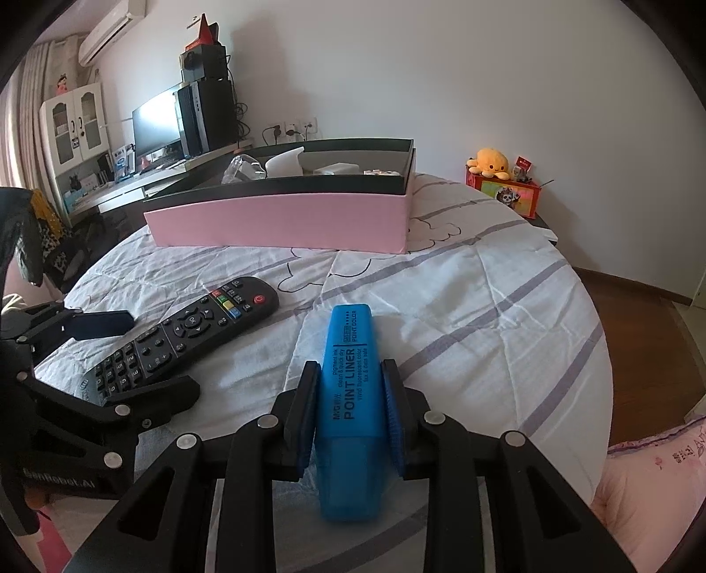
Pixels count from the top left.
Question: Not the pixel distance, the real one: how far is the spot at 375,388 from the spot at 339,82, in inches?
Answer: Estimated: 52.6 in.

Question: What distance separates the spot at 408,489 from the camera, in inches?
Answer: 3.0 in.

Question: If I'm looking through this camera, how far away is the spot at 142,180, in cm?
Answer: The depth is 86.6 cm.

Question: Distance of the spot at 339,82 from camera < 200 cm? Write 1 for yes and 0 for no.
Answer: 1

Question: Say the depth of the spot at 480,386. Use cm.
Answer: That's 10.4 cm.

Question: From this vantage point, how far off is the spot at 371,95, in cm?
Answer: Approximately 96.6 cm.

